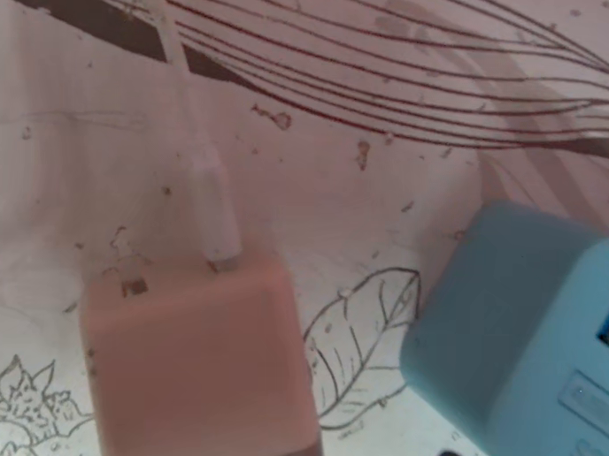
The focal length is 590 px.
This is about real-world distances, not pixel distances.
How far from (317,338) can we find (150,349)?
0.050 metres

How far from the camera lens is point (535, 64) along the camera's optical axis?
0.492 feet

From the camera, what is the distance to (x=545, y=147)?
0.511ft

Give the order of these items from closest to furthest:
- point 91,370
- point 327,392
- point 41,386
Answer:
point 91,370
point 41,386
point 327,392

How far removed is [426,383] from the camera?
14.4 cm

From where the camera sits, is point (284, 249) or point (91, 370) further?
point (284, 249)

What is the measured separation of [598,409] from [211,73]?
0.100 meters

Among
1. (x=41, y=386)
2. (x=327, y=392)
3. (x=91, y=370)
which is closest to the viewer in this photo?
(x=91, y=370)

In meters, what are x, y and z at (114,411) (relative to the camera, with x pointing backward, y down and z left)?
(-0.105, 0.030, 0.034)

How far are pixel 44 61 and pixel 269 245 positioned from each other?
6.1 centimetres

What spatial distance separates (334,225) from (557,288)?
45 millimetres

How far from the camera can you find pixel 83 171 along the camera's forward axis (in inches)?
4.63

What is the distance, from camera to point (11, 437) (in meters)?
0.125

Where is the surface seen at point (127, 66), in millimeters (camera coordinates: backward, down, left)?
(-116, -31, 37)

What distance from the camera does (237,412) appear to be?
0.369 feet

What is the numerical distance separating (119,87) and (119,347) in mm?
49

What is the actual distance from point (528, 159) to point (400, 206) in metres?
0.035

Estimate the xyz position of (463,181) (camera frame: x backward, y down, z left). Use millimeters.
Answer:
(-150, -11, -36)

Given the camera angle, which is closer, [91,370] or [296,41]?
[91,370]

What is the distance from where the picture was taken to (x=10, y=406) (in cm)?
12.3

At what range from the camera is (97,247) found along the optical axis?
122 millimetres

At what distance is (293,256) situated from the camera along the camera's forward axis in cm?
13.9
